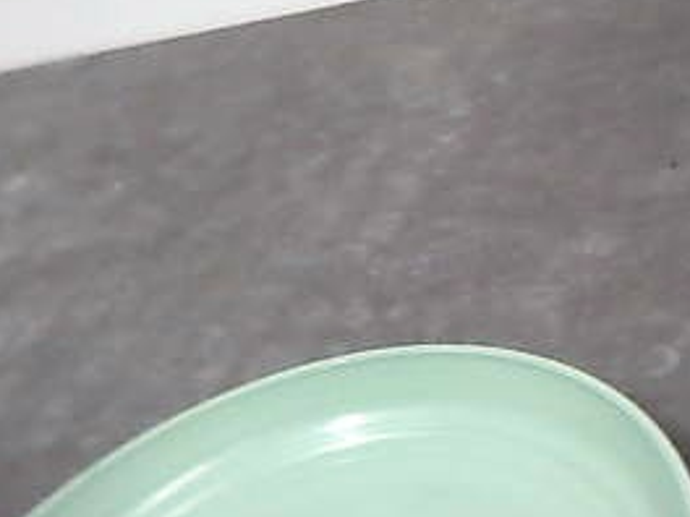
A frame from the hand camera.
The depth of the spot at pixel (61, 322) is 0.514 m.
The spot at pixel (385, 92) lies at roughly 0.627 m from the camera.
From the viewpoint of this photo, the spot at pixel (241, 197) is 0.566 m away.
Between the spot at pixel (641, 288) and the spot at pixel (335, 191), the one that lies farther from the camera is the spot at pixel (335, 191).
